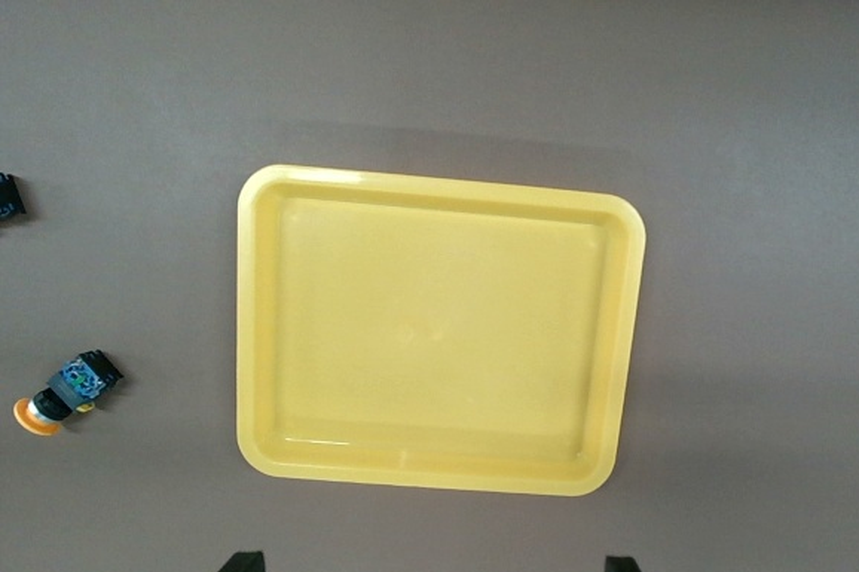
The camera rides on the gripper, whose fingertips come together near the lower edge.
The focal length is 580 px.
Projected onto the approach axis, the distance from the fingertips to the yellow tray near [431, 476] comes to 34.3 centimetres.
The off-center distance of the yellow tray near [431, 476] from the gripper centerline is 2.8 centimetres to the left.
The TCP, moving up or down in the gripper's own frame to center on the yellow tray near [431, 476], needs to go 8.5 centimetres down.
